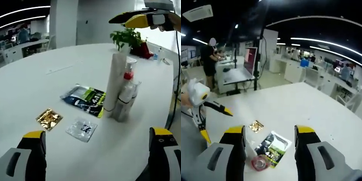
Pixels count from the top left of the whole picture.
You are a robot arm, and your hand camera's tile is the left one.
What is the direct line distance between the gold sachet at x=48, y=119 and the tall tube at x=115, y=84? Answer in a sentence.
The gold sachet at x=48, y=119 and the tall tube at x=115, y=84 are 0.213 m apart.
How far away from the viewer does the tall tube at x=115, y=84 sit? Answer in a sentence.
Along the camera's viewing axis, the tall tube at x=115, y=84 is 0.194 m out.
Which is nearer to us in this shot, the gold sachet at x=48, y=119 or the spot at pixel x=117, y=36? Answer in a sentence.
The gold sachet at x=48, y=119 and the spot at pixel x=117, y=36 differ in depth, and the closer of them is the gold sachet at x=48, y=119.
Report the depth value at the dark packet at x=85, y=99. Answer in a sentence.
The distance between the lens and the dark packet at x=85, y=99 is 0.324 m.
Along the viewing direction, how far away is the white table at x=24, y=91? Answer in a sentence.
Seen from the camera, the white table at x=24, y=91 lies at a depth of 0.340 m.
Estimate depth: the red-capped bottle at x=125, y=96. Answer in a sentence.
Relative to the camera, the red-capped bottle at x=125, y=96 sits at a depth of 0.200 m.
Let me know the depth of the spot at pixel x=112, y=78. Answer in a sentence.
Looking through the camera, the spot at pixel x=112, y=78 is about 0.184 m away.
